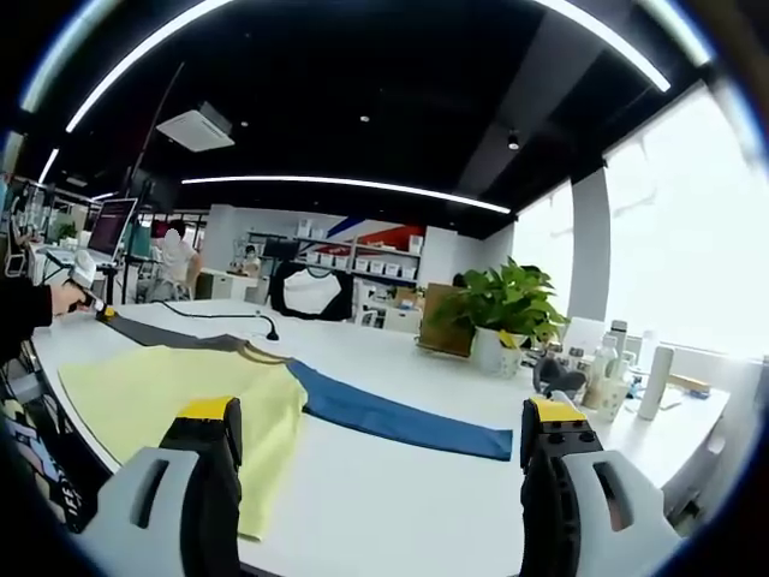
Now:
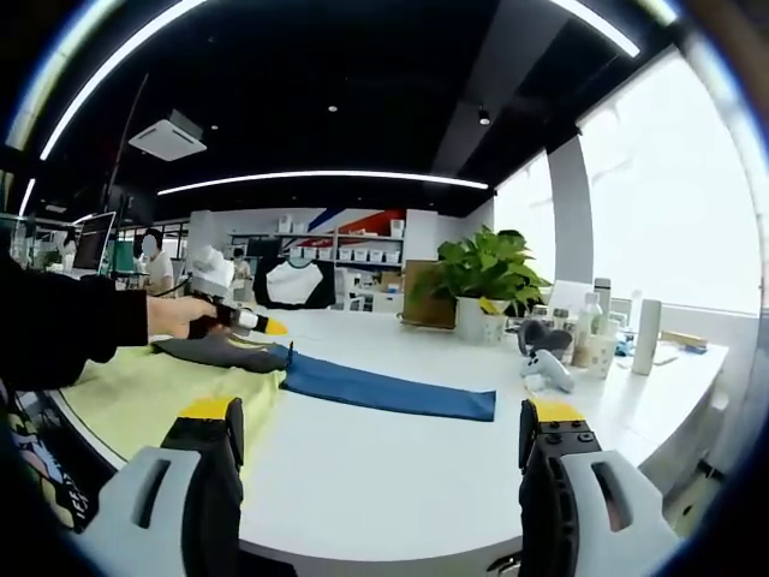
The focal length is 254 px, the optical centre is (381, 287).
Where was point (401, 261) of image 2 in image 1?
[417, 278]
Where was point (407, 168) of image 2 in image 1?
[432, 186]
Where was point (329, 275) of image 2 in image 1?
[348, 289]
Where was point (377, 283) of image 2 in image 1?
[391, 297]
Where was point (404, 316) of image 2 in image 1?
[421, 340]
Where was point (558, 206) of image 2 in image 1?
[578, 238]
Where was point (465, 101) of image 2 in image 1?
[496, 124]
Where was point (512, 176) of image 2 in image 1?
[535, 203]
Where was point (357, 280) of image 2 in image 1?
[371, 293]
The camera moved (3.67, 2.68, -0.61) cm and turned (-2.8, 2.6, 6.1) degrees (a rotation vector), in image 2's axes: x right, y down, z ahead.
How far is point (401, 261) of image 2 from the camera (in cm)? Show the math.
Same point in image 1: (417, 278)
Lens distortion: small
Corrected for the turn = (417, 278) rotated by (2.8, -2.6, -6.1) degrees = (404, 262)
Parallax in x = 404 - 401 = 3 px, too small to triangulate
Estimated depth ≈ 530.4 cm
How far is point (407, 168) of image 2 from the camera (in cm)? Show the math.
Same point in image 1: (432, 186)
Lens distortion: too large to triangulate
Estimated depth ≈ 391.7 cm
